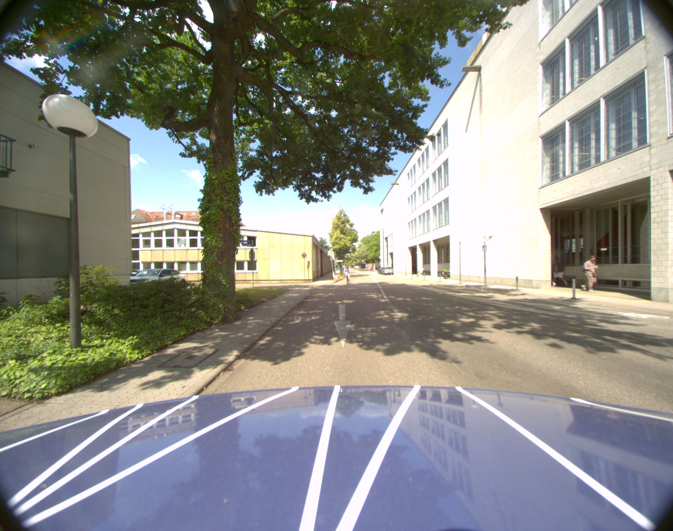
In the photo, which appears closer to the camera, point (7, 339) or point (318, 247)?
point (7, 339)

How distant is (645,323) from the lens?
6163 millimetres

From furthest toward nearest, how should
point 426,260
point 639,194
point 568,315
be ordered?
1. point 426,260
2. point 639,194
3. point 568,315

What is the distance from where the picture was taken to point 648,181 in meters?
9.16

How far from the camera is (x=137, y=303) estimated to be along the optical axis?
506 cm

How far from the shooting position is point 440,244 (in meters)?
33.6

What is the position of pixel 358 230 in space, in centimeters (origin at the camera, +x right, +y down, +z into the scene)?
(349, -617, 3909)

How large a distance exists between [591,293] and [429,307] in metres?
9.47

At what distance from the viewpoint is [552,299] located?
1045 centimetres

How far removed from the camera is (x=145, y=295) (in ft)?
16.8

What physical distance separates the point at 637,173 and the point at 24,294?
22.5 m

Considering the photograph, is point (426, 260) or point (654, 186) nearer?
point (654, 186)

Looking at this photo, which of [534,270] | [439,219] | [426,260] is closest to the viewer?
[534,270]

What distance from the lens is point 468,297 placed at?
36.7 ft

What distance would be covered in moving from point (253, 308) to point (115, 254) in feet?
25.1

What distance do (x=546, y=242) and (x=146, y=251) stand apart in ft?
111

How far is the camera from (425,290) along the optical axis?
14372 mm

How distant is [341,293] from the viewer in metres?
14.8

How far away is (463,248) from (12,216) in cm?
2692

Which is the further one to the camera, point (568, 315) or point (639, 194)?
point (639, 194)

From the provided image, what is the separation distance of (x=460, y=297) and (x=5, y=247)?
16853mm

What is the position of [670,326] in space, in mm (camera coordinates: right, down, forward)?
(8260, 1451, 5876)

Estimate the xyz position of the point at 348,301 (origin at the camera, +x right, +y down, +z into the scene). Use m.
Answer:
(0.49, 1.51, 10.78)
